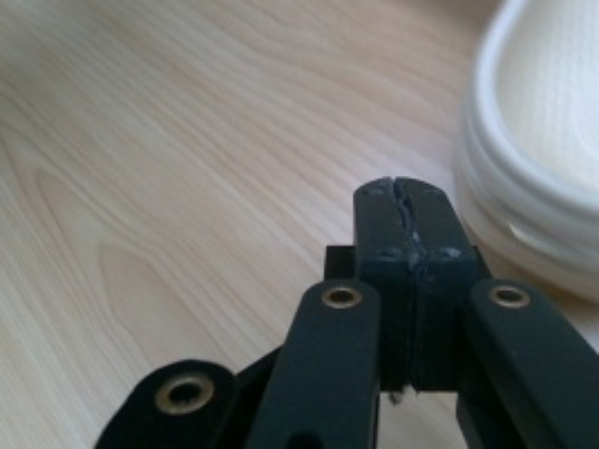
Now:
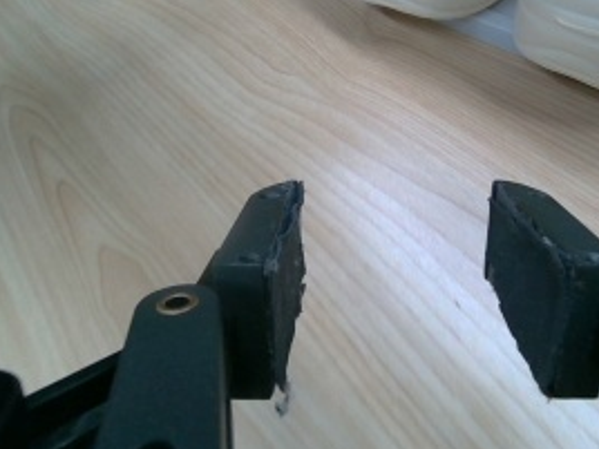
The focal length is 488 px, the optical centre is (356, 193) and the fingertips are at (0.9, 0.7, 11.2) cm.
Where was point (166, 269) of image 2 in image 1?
[182, 266]
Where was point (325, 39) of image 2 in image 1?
out of view
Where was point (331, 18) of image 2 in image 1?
out of view
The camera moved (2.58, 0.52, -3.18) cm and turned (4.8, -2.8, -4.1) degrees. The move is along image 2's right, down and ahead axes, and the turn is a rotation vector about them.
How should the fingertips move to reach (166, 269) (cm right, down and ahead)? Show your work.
In image 1: (182, 266)
Lens distortion: small
Corrected for the turn = (182, 266) rotated by (-4.8, 2.8, 4.1) degrees = (200, 295)
Disparity in x = 200 - 166 = 34 px
Pixels from centre = 200 - 356 = -156 px
Depth = (focal length * move right - pixels from centre * move ahead) / disparity = (488 * 2.58 - (-156) * (-3.18)) / 34 = (1259.04 - 496.08) / 34 = 762.96 / 34 = 22.4 cm
Right of the camera = (x - centre x) * depth / focal length = (166 - 356) * 22.4 / 488 = -8.7 cm
Down from the camera = (y - centre y) * depth / focal length = (269 - 193) * 22.4 / 488 = 3.5 cm
Offset = (right, down, depth) - fingertips = (-8.7, 3.5, 22.4) - (0.9, 0.7, 11.2) = (-9.6, 2.8, 11.2) cm
If I closed now, would that point be between the fingertips? no
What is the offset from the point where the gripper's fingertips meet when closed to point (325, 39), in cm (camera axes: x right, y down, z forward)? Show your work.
In image 1: out of view, so can't triangulate
Depth by eye ~ 27.4 cm
Right of the camera = (x - centre x) * depth / focal length = (325 - 356) * 27.4 / 488 = -1.7 cm
Down from the camera = (y - centre y) * depth / focal length = (39 - 193) * 27.4 / 488 = -8.6 cm
Offset = (right, down, depth) - fingertips = (-1.7, -8.6, 27.4) - (0.9, 0.7, 11.2) = (-2.6, -9.3, 16.2) cm
If I closed now, would that point be between the fingertips? no
